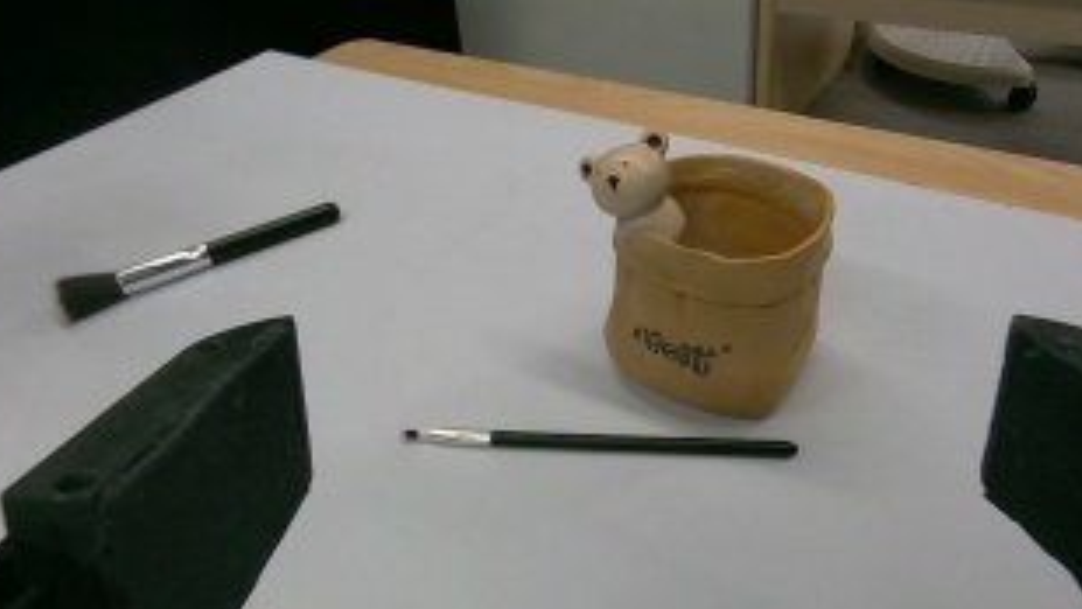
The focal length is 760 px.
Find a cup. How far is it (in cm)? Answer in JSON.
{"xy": [723, 302], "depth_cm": 25.6}
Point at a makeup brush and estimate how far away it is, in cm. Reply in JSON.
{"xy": [187, 260], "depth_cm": 40.3}
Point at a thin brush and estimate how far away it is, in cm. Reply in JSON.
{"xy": [607, 446], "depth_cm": 28.6}
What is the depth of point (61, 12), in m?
1.070
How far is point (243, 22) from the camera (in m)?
1.319
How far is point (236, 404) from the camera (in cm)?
7.6
